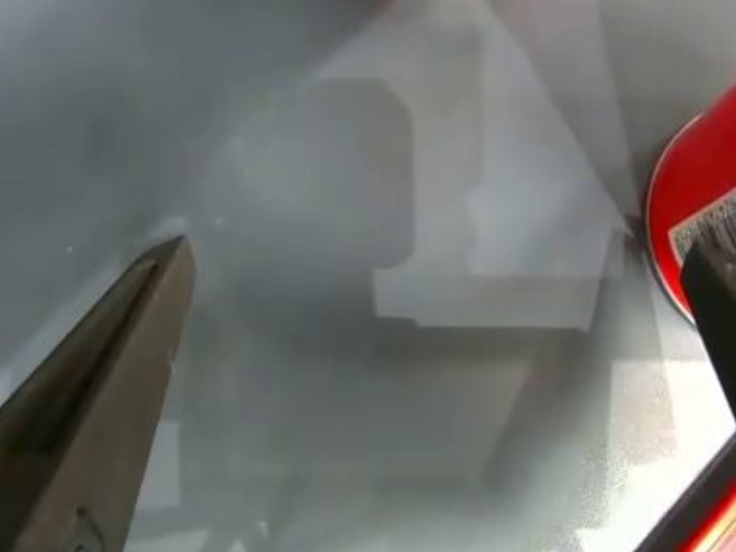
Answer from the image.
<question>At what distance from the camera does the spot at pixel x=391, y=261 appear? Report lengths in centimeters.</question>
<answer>16.0 cm</answer>
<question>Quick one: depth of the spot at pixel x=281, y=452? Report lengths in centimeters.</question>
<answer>15.3 cm</answer>
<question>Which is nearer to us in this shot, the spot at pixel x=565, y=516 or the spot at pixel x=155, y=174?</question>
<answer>The spot at pixel x=565, y=516</answer>
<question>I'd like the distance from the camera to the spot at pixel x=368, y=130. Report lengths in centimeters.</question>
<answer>16.8 cm</answer>
